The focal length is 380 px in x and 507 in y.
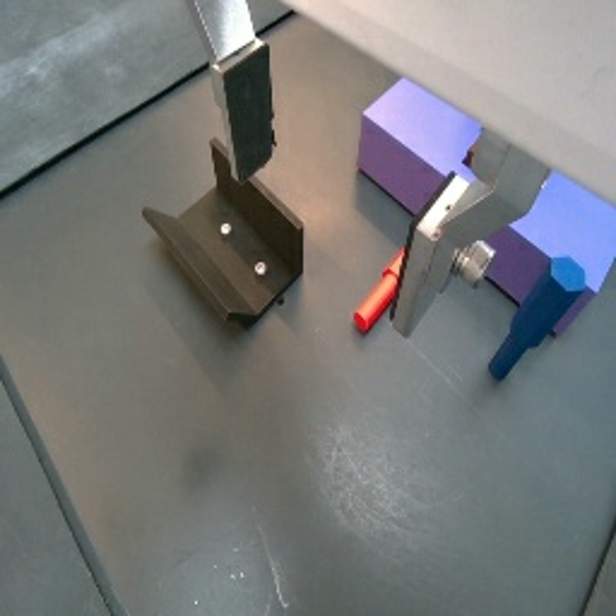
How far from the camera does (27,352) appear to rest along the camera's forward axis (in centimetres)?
31.3

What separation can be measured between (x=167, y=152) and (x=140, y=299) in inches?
5.91

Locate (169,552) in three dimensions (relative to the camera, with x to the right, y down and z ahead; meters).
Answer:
(-0.089, 0.124, 0.252)

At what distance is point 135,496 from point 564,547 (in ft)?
0.989

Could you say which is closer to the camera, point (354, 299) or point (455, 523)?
point (455, 523)

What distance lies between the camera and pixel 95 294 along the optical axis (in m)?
0.338

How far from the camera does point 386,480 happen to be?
0.901 ft

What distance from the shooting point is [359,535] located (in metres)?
0.259

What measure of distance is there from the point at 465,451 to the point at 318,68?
0.394 metres

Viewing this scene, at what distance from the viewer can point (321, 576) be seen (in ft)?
0.813

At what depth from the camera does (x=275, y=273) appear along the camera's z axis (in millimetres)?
345

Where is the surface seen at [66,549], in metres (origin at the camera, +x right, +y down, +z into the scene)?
(-0.151, 0.117, 0.239)

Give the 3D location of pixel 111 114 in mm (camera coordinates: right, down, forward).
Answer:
(-220, -169, 434)

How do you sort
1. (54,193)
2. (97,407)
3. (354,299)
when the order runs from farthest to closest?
(54,193), (354,299), (97,407)

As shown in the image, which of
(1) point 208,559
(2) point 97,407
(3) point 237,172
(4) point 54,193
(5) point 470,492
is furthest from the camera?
(4) point 54,193

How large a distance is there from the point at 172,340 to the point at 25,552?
14.3 centimetres

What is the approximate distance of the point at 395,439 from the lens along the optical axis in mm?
287

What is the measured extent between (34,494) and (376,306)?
27.0 cm

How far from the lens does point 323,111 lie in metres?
0.454

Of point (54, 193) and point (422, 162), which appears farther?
point (54, 193)

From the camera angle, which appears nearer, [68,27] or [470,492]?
[470,492]

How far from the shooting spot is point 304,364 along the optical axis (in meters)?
0.313

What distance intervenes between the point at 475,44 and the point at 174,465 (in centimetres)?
27.5
